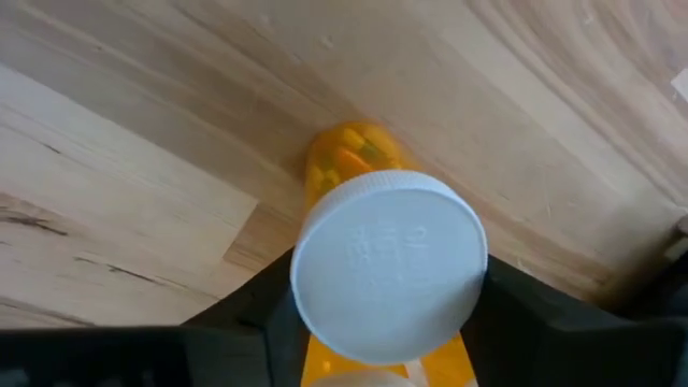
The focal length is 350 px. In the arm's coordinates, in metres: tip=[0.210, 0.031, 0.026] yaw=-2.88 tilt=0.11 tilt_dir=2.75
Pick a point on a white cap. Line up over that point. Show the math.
White cap: at (390, 258)
Where the gripper would land: (385, 253)
Gap right in the picture ≈ -0.005 m
Gap up in the picture ≈ 0.018 m
Picture right, in the arm's axes = (cos(yaw), sin(yaw)) = (cos(-2.88), sin(-2.88)) = (-0.966, -0.259)
Picture up, in the arm's axes = (-sin(yaw), cos(yaw)) = (0.259, -0.966)
Move = gap right × picture right + gap up × picture up = -0.005 × (-0.966, -0.259) + 0.018 × (0.259, -0.966) = (0.009, -0.016) m
Goal = tip + move = (0.210, 0.031) + (0.009, -0.016) = (0.219, 0.015) m
Length of the move = √(0.009² + (-0.016)²) = 0.018 m
Already lined up (within 0.02 m)? 0.018 < 0.02, so yes
